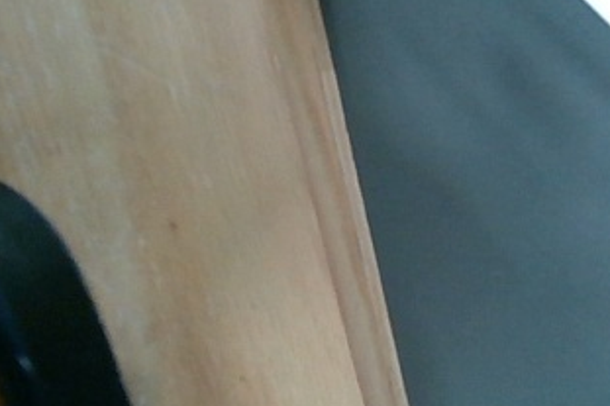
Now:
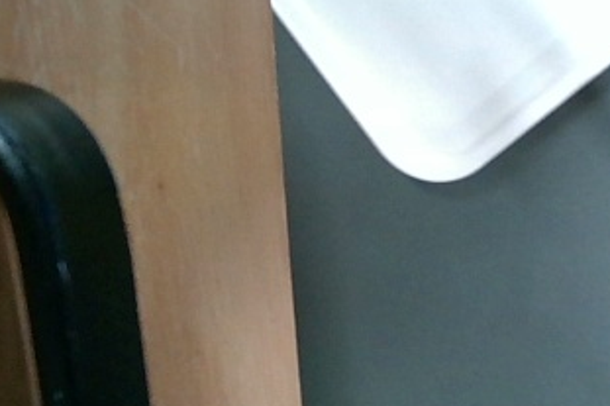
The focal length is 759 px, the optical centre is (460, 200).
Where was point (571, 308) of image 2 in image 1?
out of view
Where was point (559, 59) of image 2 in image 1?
out of view
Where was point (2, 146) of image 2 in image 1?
moved
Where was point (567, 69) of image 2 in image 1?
out of view
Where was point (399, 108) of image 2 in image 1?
out of view
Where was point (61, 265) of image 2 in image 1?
on the gripper
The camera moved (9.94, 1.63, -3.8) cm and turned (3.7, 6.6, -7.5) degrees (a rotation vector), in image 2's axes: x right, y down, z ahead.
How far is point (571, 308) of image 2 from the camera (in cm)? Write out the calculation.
In image 1: out of view, so can't triangulate
Depth by eye ≈ 35.8 cm
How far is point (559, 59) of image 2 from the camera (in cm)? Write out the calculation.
In image 1: out of view, so can't triangulate
Depth by eye ≈ 33.0 cm
